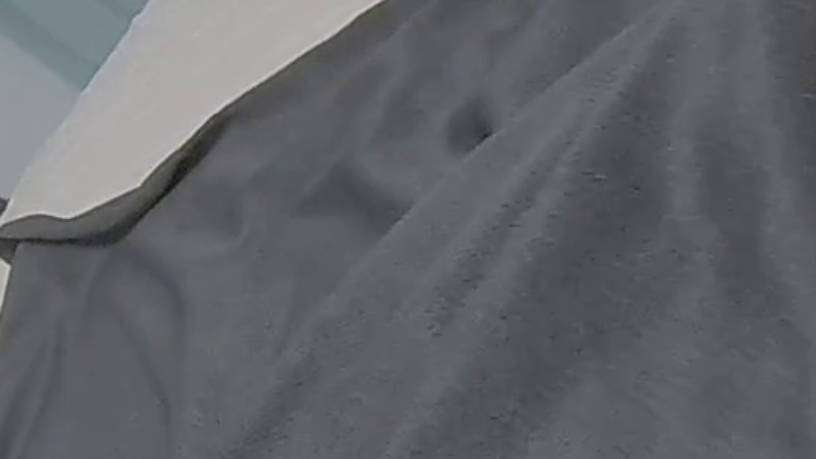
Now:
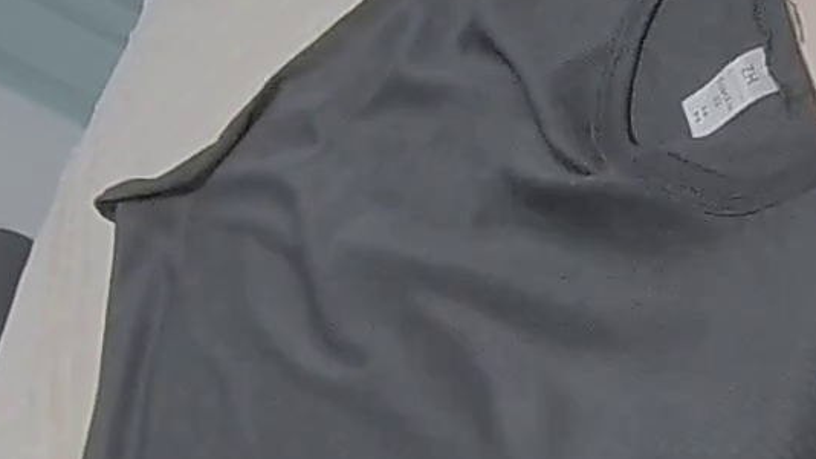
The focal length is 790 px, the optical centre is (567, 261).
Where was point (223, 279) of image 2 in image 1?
[95, 397]
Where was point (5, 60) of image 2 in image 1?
[26, 22]
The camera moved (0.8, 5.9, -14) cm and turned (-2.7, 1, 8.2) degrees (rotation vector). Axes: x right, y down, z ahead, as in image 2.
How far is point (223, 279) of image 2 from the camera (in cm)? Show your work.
Same point in image 1: (95, 397)
Lens distortion: too large to triangulate
Depth ~ 43.3 cm
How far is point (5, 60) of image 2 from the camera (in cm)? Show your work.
Same point in image 1: (26, 22)
Lens distortion: too large to triangulate
Depth ~ 215.3 cm
